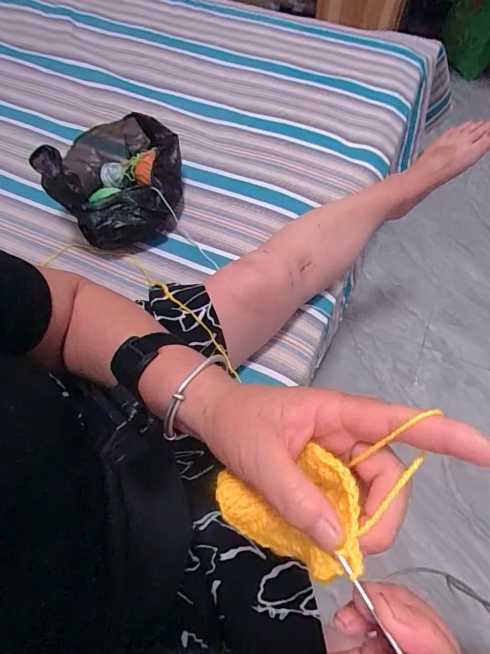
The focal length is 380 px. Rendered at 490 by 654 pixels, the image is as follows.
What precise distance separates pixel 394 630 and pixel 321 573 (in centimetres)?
3.5

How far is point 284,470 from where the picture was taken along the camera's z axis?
17.7 cm

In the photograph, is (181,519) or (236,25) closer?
(181,519)

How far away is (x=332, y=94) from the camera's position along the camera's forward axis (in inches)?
32.38

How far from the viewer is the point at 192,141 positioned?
807mm

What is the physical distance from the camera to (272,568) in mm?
460

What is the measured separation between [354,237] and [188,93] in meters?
0.591

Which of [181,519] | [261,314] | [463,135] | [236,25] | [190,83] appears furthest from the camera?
[236,25]

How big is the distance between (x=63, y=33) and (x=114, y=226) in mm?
907

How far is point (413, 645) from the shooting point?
0.137 meters

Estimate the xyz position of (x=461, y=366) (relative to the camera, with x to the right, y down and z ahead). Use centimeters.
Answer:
(64.1, 11.7, 111.1)

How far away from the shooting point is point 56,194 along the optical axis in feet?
1.944

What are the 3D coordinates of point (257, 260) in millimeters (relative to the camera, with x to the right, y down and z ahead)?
(17, -92, 520)

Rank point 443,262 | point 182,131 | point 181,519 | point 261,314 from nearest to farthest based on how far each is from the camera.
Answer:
point 181,519
point 261,314
point 182,131
point 443,262

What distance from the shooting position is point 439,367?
1.113m

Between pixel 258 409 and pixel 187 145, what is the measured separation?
2.459ft

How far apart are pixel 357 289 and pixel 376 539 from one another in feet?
3.703

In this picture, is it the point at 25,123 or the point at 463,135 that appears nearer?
the point at 463,135

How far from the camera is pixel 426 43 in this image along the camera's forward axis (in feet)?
3.121

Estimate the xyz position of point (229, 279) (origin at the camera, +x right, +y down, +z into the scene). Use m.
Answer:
(-0.020, -0.064, 0.507)

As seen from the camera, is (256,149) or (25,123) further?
(25,123)

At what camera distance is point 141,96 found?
0.899m

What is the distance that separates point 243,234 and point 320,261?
171mm
